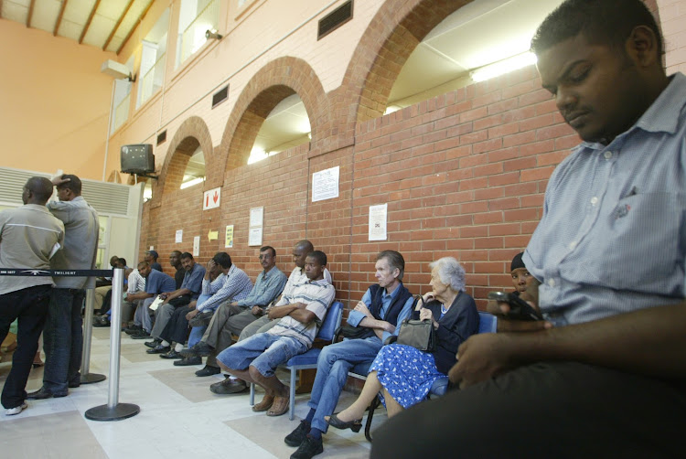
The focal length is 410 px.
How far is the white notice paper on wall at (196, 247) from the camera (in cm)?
716.4
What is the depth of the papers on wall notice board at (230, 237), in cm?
631.2
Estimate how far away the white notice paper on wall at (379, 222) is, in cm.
391.0
